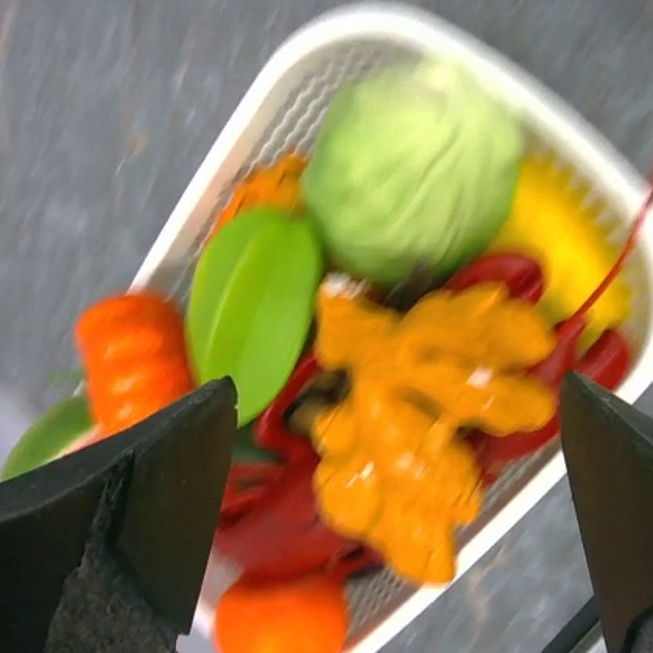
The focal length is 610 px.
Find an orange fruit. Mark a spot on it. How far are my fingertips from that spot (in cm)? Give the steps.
Where the fingertips would meet: pixel (396, 387), depth ~ 14.9 cm
Orange fruit: pixel (281, 628), depth ~ 31.5 cm
Forward = object depth - fingertip depth = 31.5 - 14.9 = 16.6 cm
Right of the fingertips ~ -6.1 cm
Down from the fingertips ~ 14.6 cm
Distance = sqrt(forward**2 + right**2 + down**2) = sqrt(16.6**2 + (-6.1)**2 + 14.6**2) = 22.9 cm
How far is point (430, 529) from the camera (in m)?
0.246
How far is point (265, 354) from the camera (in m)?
0.256
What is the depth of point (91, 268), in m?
0.476
